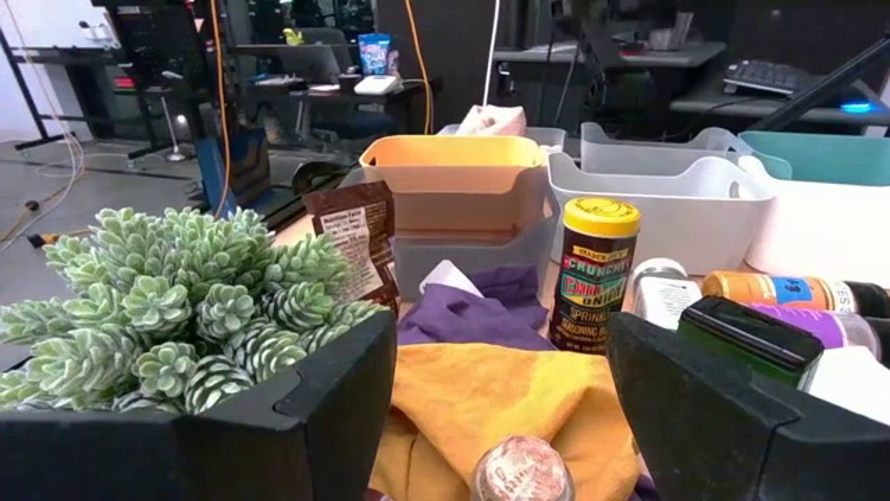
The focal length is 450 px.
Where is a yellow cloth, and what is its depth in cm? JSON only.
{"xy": [477, 391], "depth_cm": 24.6}
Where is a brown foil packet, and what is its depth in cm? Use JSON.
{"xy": [353, 209], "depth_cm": 26.5}
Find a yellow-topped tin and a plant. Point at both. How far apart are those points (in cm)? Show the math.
Yellow-topped tin: pixel (594, 216), depth ≈ 28.7 cm
Plant: pixel (196, 313), depth ≈ 17.1 cm
Gap across the image ≈ 19.5 cm
Depth gap = 28.7 − 17.1 = 11.6 cm
Total distance = √(gap across the image² + depth gap²) = √(19.5² + 11.6²) = 22.7 cm
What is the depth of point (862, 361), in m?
0.27
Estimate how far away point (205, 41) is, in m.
2.09
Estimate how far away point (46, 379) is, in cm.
13.6
